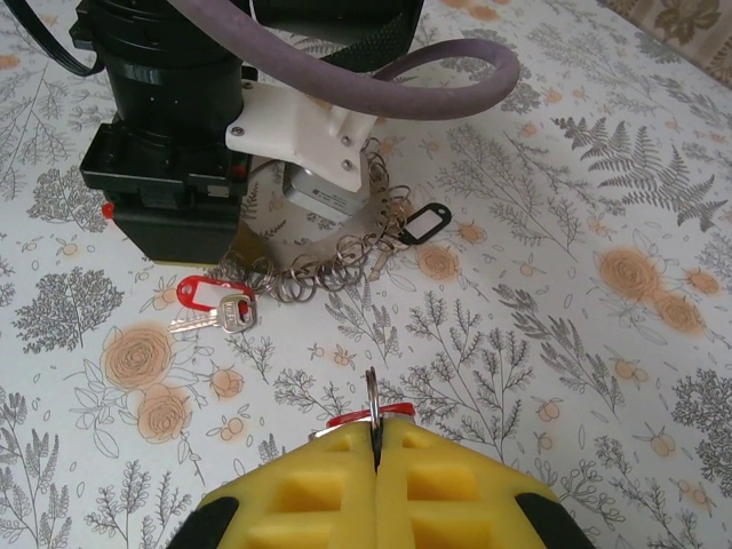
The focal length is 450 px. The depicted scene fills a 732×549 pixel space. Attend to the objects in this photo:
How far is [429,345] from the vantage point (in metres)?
0.287

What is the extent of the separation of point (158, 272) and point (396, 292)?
16.1cm

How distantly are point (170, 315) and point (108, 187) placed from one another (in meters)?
0.113

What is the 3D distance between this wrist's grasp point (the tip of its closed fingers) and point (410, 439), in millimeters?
14

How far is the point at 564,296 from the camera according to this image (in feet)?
1.024

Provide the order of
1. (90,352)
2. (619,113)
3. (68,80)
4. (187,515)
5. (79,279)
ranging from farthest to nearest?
(619,113)
(68,80)
(79,279)
(90,352)
(187,515)

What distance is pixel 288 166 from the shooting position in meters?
0.231

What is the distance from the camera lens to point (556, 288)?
0.315 m

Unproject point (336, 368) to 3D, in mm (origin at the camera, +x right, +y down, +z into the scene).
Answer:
(-20, 58, 275)

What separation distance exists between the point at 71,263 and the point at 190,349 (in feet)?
0.351

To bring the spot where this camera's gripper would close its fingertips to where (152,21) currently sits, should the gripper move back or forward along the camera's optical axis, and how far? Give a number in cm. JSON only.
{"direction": "forward", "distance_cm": 6.7}

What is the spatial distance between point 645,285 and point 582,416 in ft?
0.387

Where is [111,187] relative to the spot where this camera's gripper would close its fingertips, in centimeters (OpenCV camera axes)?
(-11.4, -7.4, 10.0)

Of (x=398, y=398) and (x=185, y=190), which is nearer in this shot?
(x=185, y=190)

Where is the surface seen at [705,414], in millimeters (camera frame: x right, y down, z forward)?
(211, 88, 277)

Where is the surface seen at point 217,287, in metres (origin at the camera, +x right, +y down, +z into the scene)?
(-0.100, 0.009, 0.296)

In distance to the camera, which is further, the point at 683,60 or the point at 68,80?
the point at 683,60

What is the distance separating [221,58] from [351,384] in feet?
0.609

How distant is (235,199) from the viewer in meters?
0.223

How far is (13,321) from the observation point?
27.4 cm

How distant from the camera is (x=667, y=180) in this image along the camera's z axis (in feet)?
1.241

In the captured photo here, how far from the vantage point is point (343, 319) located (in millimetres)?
291

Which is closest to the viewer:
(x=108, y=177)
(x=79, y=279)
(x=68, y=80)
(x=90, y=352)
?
(x=108, y=177)

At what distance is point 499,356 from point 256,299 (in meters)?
0.162

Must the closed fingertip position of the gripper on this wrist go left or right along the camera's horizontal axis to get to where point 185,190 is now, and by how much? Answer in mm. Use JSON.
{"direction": "left", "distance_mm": 83}

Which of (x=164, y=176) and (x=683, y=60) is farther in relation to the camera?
(x=683, y=60)

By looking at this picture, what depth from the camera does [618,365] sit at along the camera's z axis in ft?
0.950
